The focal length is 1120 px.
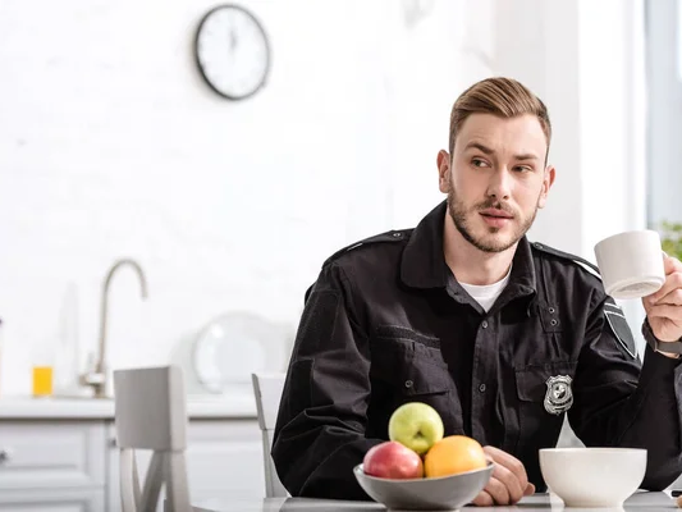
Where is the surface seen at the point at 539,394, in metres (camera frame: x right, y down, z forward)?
(0.33, 0.23, 1.88)

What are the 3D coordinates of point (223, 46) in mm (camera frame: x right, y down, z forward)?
(-389, -691, 3720)

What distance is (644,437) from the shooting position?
1799mm

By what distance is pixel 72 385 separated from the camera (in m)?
3.40

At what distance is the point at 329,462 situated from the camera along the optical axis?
5.34 ft

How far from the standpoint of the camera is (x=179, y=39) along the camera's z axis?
366 centimetres

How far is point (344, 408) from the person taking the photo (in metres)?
1.71

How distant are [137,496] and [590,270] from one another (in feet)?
3.08

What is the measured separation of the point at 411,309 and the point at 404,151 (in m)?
2.16

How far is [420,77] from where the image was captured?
404 centimetres

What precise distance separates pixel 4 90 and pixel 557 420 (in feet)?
7.10

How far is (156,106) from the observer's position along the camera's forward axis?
361 cm

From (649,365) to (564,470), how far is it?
0.44m

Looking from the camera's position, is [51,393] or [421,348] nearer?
[421,348]

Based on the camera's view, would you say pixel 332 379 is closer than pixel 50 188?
Yes

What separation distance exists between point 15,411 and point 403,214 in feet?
5.47

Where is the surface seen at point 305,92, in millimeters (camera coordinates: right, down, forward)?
(-123, -561, 3868)

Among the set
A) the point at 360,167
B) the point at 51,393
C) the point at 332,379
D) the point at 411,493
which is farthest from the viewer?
the point at 360,167

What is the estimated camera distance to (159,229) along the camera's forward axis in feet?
11.7

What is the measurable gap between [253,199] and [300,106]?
372 mm

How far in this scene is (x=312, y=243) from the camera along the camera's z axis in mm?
3825

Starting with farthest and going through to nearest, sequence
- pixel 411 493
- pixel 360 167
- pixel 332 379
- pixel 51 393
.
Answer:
1. pixel 360 167
2. pixel 51 393
3. pixel 332 379
4. pixel 411 493

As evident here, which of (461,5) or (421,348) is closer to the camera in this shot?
(421,348)
